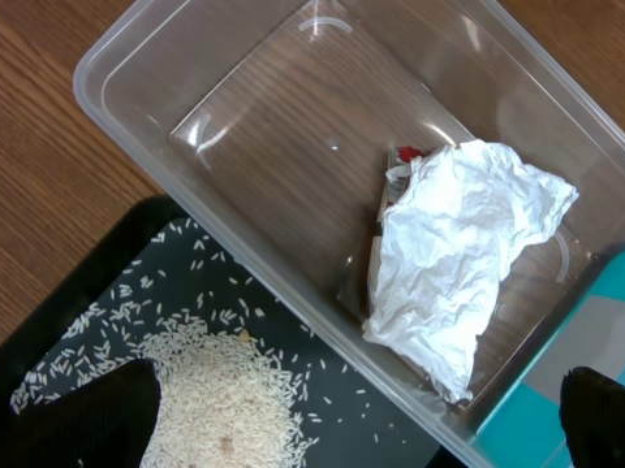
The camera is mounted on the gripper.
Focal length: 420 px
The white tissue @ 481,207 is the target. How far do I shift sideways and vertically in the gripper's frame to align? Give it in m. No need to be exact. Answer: right by 0.08, then down by 0.03
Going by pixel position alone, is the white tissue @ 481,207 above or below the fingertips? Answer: above
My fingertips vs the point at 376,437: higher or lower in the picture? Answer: higher
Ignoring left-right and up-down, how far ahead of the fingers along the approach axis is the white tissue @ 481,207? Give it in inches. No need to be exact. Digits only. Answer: 7
